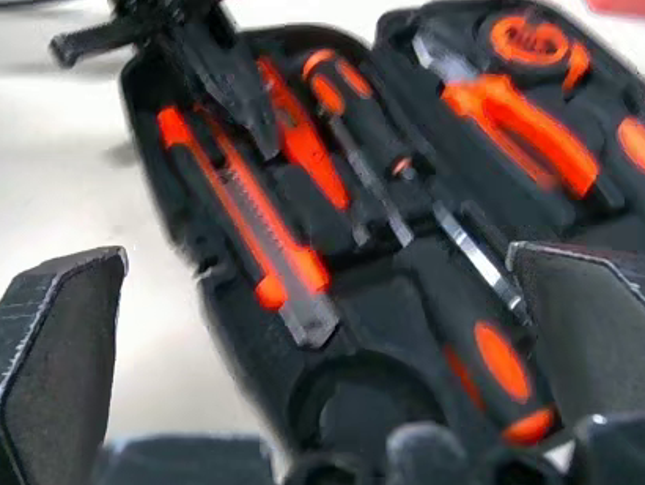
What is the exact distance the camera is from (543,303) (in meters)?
0.095

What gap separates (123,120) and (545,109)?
221mm

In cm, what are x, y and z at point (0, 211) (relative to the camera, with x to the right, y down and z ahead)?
(-14.0, -1.3, 26.1)

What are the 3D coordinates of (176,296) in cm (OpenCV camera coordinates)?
(-6.0, 2.2, 25.3)

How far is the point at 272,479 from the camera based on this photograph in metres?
0.049

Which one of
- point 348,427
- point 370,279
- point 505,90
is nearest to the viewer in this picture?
point 348,427

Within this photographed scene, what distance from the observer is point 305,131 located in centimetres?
30.4

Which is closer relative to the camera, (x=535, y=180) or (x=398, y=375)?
(x=398, y=375)

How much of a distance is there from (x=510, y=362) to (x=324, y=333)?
72 millimetres

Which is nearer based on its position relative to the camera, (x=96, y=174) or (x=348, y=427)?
(x=348, y=427)

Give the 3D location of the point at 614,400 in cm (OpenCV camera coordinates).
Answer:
(3.5, 1.9, 7.8)

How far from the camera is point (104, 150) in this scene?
294 mm

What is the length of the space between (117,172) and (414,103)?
0.153 m

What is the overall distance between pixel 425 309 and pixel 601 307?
0.582 feet

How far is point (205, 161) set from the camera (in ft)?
0.908

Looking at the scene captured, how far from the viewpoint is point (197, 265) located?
251mm

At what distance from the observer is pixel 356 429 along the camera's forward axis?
22.2 centimetres

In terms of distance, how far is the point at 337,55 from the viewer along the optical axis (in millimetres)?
341

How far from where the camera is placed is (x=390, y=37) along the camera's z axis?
0.361m

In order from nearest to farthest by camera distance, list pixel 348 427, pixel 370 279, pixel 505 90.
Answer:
pixel 348 427 < pixel 370 279 < pixel 505 90

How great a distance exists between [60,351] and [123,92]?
0.803 feet

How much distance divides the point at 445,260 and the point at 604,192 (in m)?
0.092

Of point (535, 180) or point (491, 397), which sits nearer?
point (491, 397)
